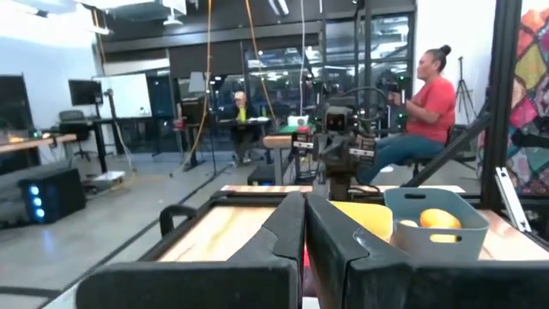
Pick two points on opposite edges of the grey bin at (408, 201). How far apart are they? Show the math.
Actual size: about 15.0 cm
Opposite edges: (395, 224), (488, 224)
Size in pixels = 488 - 395 = 93 px
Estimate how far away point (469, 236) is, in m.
0.436
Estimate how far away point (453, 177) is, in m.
3.361
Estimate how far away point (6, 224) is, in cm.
280.9
